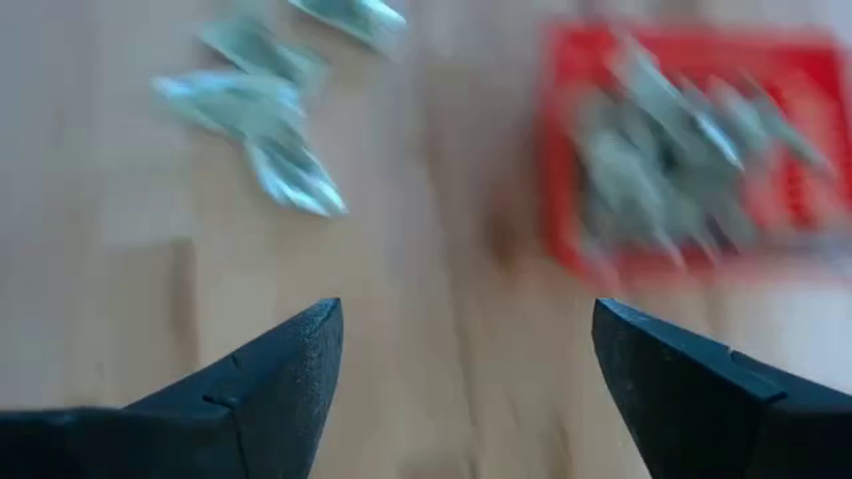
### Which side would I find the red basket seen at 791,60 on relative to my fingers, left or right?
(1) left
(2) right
2

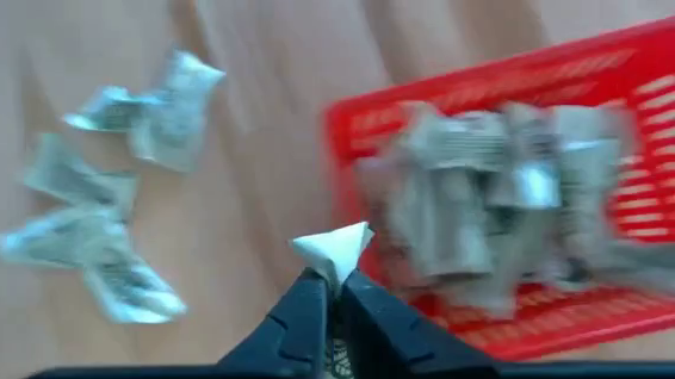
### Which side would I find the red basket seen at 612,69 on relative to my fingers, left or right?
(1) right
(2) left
1

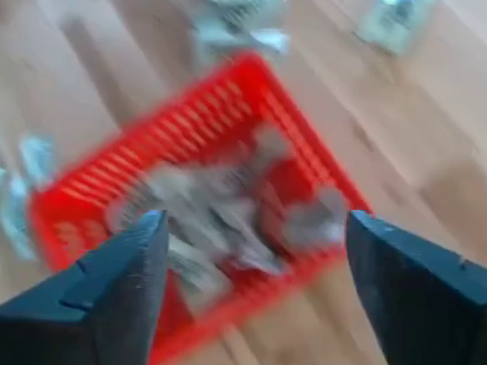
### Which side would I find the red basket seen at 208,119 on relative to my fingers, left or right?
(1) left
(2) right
1

